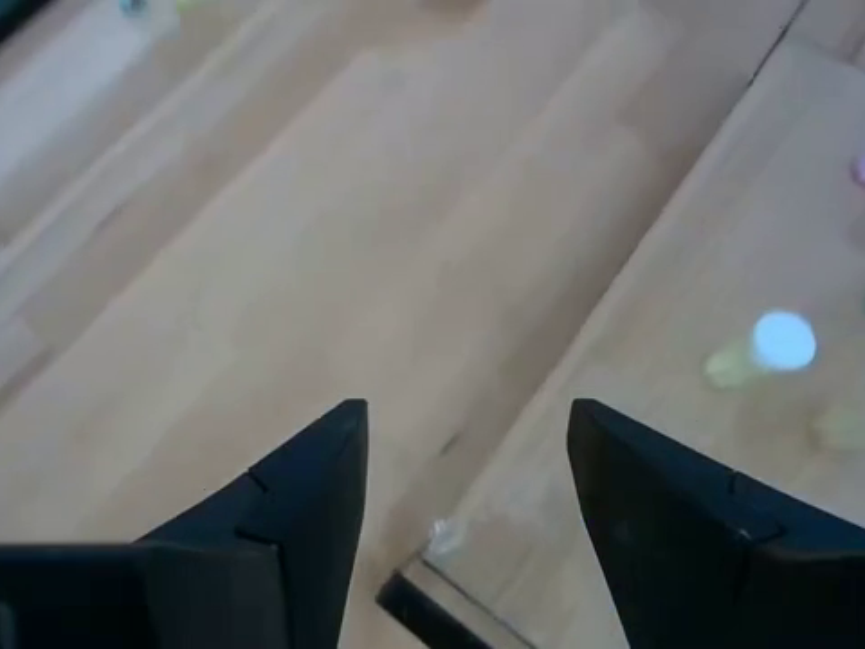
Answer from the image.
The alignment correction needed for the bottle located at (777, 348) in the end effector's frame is 15.2 centimeters right and 4.0 centimeters down.
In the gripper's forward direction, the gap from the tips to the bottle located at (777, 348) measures 14.3 centimeters.
